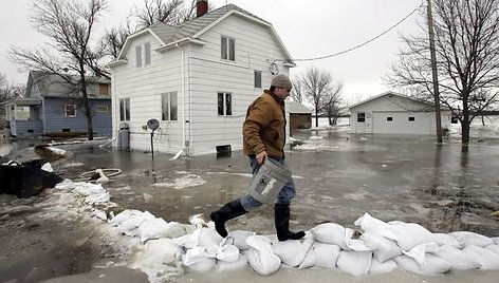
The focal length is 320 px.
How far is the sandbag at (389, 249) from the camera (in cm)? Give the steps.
Opposite edges: (374, 257), (398, 246)
Physical span ≈ 23.1 cm
Apparent span = √((398 − 374)² + (257 − 246)²) = 26 px
Distance = focal length × physical span / apparent span = 320 × 23.1 / 26 = 284.3 cm
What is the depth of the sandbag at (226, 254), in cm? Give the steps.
Opposite edges: (216, 253), (240, 253)
Physical span ≈ 21.5 cm
Apparent span = 240 − 216 = 24 px
Distance = focal length × physical span / apparent span = 320 × 21.5 / 24 = 286.7 cm
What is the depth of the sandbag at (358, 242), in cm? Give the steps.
Opposite edges: (346, 248), (372, 248)
Physical span ≈ 23.0 cm
Apparent span = 372 − 346 = 26 px
Distance = focal length × physical span / apparent span = 320 × 23.0 / 26 = 283.1 cm
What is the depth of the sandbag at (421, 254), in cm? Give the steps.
Opposite edges: (404, 255), (437, 244)
Physical span ≈ 29.8 cm
Apparent span = √((437 − 404)² + (255 − 244)²) = 35 px
Distance = focal length × physical span / apparent span = 320 × 29.8 / 35 = 272.5 cm
